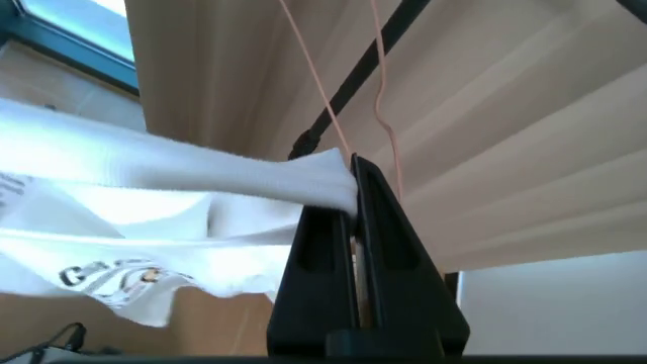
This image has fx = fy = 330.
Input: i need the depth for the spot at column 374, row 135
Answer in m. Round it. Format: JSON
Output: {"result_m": 0.81}
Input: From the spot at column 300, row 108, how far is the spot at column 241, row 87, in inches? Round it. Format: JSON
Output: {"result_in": 7}
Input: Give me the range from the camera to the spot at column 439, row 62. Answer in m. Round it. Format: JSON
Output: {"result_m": 0.58}
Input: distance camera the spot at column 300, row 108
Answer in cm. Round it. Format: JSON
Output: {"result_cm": 78}
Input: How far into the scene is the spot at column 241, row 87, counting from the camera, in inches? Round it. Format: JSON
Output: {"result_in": 33}
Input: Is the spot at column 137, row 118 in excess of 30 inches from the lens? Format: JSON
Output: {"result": true}
